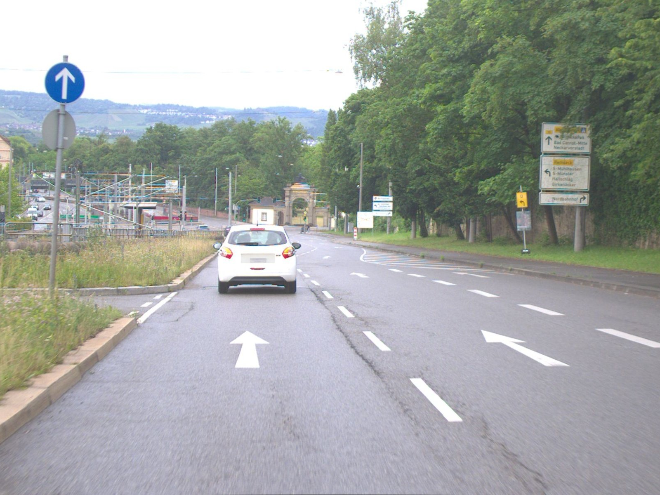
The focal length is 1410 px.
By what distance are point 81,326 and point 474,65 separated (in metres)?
51.6

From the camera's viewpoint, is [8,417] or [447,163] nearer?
[8,417]

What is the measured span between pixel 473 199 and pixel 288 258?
4782 centimetres

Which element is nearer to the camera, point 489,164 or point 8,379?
point 8,379

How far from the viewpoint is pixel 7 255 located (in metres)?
27.7

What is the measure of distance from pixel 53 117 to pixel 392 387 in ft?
28.4

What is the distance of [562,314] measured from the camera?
74.8 ft

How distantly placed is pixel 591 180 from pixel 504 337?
132 ft

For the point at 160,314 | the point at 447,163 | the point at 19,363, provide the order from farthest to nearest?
1. the point at 447,163
2. the point at 160,314
3. the point at 19,363

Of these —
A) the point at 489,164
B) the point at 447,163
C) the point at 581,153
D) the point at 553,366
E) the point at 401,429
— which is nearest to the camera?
the point at 401,429

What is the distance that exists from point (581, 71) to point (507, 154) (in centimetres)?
1193

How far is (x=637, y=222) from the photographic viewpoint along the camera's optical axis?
5818 centimetres

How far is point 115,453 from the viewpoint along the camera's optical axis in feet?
30.9

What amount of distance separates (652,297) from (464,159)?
48.5 m

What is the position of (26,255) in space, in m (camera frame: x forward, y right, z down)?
(28.27, -6.07, 0.15)

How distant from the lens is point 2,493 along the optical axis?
26.1 ft

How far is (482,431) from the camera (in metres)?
10.3

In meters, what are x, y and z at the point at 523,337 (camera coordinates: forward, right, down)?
(18.33, 2.51, 1.16)

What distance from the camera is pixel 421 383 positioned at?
13.3m

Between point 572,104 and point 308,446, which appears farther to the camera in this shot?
point 572,104

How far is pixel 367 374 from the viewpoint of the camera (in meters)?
14.0

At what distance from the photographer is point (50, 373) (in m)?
12.3

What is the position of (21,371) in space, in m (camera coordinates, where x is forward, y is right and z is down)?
(11.34, -2.48, 0.99)
